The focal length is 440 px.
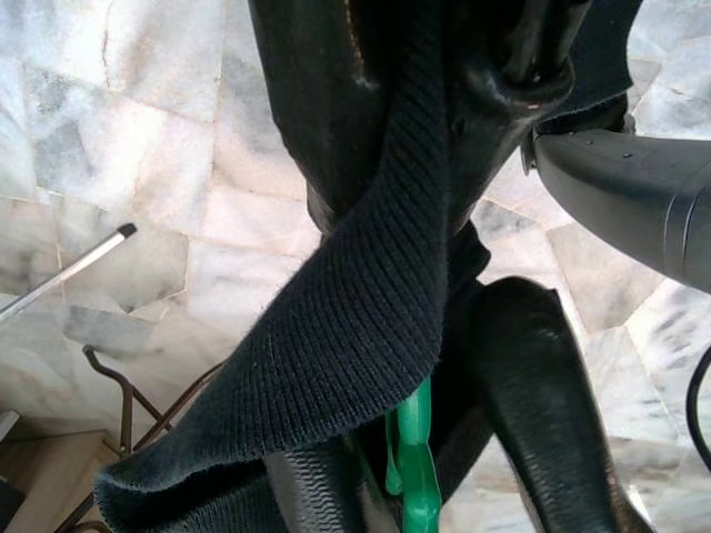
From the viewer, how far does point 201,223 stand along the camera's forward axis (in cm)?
91.5

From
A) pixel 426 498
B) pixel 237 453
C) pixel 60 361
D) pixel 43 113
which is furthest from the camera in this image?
pixel 60 361

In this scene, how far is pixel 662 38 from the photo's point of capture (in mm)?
678

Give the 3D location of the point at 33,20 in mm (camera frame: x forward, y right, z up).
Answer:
(703, -514, 411)

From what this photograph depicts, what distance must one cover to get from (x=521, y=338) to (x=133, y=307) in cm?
114.9

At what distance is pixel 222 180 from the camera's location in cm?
85.5

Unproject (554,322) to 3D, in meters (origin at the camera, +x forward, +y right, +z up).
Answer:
(0.075, 0.034, -0.008)

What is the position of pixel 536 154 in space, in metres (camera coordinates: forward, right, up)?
(0.372, 0.153, 0.103)

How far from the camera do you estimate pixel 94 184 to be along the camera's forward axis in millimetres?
872

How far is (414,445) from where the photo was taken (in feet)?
0.28

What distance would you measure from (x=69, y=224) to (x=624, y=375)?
1.35 meters

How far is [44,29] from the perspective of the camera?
0.71 meters

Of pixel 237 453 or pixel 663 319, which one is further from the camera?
pixel 663 319

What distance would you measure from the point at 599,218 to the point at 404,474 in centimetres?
25.9

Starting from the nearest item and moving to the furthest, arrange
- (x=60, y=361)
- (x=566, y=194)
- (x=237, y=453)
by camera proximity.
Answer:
(x=237, y=453)
(x=566, y=194)
(x=60, y=361)

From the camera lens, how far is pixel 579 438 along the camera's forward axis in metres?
0.07

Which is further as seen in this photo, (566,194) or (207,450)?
(566,194)

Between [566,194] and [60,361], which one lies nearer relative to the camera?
[566,194]

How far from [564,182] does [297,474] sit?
12.22 inches

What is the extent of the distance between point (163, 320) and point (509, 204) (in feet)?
2.78

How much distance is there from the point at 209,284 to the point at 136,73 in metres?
0.46

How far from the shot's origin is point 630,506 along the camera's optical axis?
3.17 inches

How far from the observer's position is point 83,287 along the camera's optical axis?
3.407 feet
